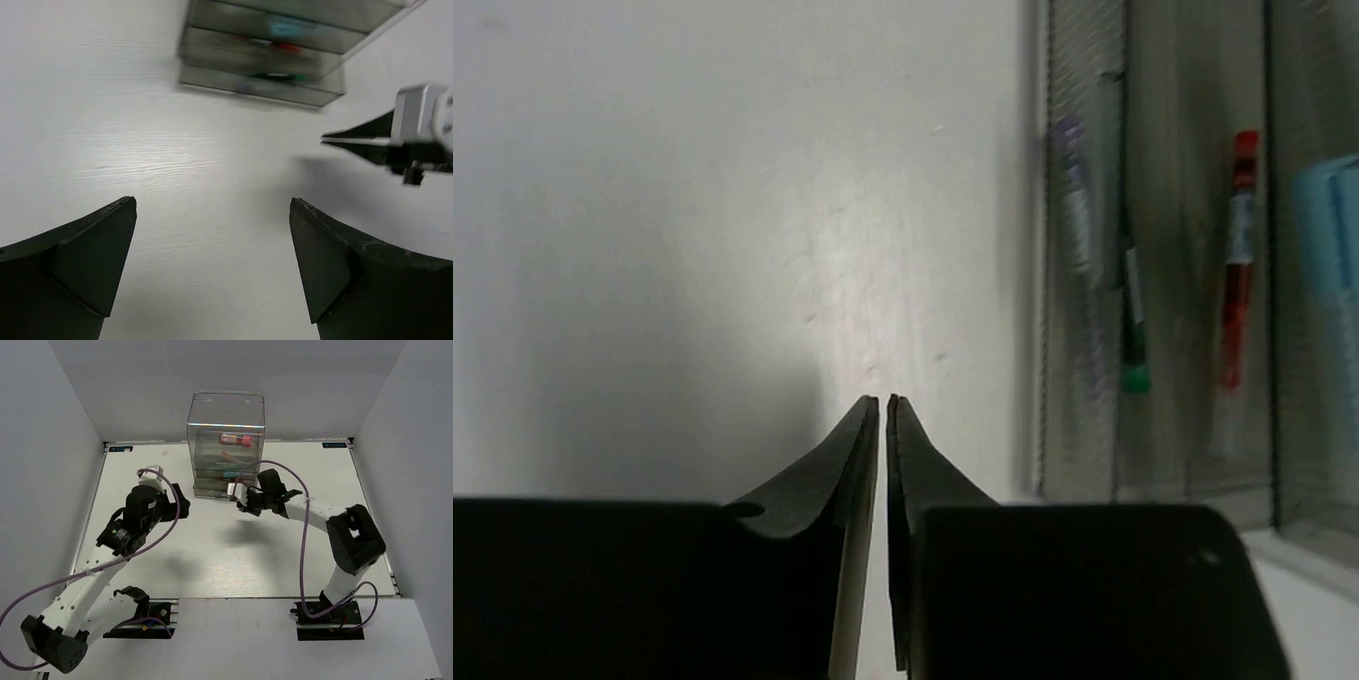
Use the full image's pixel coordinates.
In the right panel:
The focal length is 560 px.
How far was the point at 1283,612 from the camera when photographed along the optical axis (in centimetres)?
27.0

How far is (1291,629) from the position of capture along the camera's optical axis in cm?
27.2

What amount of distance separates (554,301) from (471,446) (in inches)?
2.09

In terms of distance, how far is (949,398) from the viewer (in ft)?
0.726

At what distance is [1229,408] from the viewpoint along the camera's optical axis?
0.249m

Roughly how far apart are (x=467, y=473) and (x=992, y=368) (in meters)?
0.186

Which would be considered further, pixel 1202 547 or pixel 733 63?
pixel 733 63

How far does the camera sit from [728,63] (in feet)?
0.647

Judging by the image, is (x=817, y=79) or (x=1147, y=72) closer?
(x=817, y=79)

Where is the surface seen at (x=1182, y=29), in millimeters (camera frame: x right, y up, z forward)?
(122, 140, 242)

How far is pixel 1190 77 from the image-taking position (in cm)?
24.4

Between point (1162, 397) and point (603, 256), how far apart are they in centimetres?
23.2

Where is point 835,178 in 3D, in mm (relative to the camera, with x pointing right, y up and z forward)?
(-26, 64, 208)

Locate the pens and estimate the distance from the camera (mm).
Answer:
[1237,249], 240 mm

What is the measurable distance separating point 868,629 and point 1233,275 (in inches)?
8.79

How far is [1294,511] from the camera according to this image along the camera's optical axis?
0.185 metres

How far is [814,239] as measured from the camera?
0.206m

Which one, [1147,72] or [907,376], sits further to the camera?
[1147,72]
